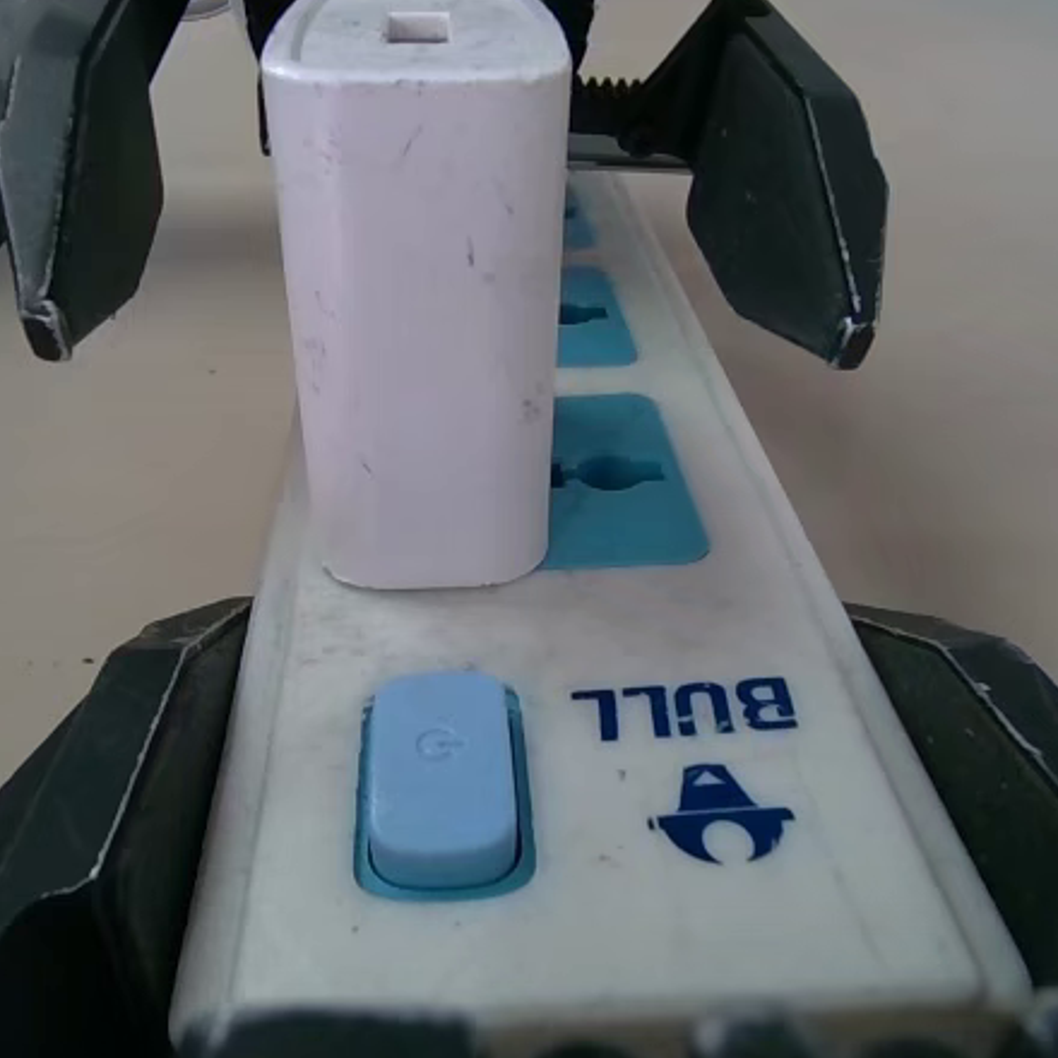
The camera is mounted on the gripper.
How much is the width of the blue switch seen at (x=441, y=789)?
1.1 centimetres
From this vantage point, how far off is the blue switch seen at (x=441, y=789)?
6.9 centimetres
